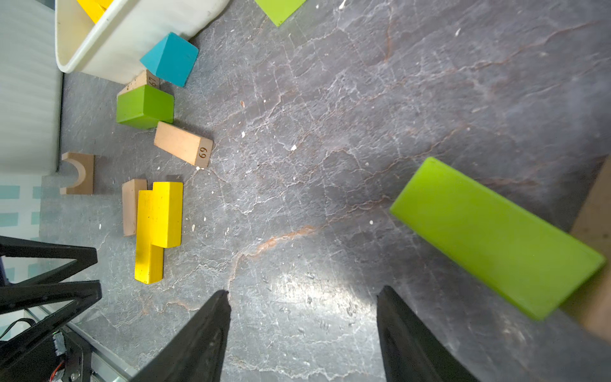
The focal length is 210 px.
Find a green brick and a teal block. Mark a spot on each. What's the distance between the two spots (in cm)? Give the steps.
Green brick: pixel (145, 106), depth ≈ 21.3 cm
Teal block: pixel (170, 59), depth ≈ 20.5 cm
Gap in the image plane ≈ 5.0 cm
Depth gap = 21.3 - 20.5 = 0.8 cm
Distance = sqrt(gap in the image plane^2 + depth gap^2) = sqrt(5.0^2 + 0.8^2) = 5.1 cm
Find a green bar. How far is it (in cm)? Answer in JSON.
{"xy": [533, 263], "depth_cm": 7.3}
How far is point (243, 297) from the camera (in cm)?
17.6
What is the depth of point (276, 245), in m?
0.162
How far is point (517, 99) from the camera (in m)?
0.099
